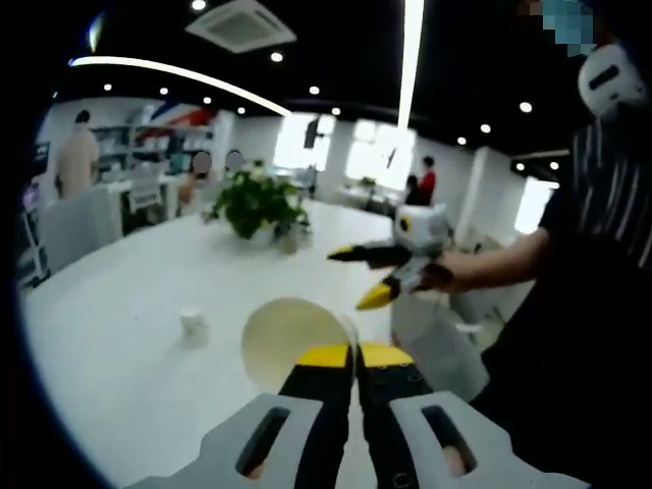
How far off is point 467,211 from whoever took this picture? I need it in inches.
184 inches
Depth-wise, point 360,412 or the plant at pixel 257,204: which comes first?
point 360,412
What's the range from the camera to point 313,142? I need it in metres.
2.04 metres
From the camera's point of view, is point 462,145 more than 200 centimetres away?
yes
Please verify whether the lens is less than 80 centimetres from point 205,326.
yes
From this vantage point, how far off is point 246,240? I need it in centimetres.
89 centimetres
